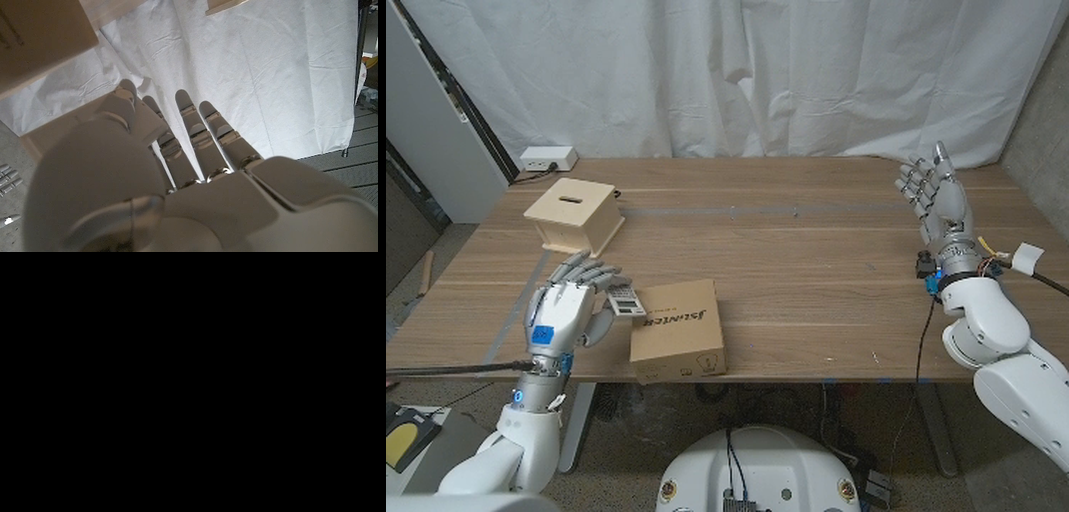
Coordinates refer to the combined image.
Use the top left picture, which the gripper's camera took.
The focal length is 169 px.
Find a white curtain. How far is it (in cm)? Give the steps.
Location: (259, 84)
Opposite edges: (33, 84), (353, 84)
Apparent size = 353 - 33 = 320 px
Actual size ~ 137.7 cm
Depth = focal length * actual size / apparent size = 169 * 137.7 / 320 = 72.7 cm
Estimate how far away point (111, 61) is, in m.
0.72
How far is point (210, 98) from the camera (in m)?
0.74
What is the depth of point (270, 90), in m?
0.71
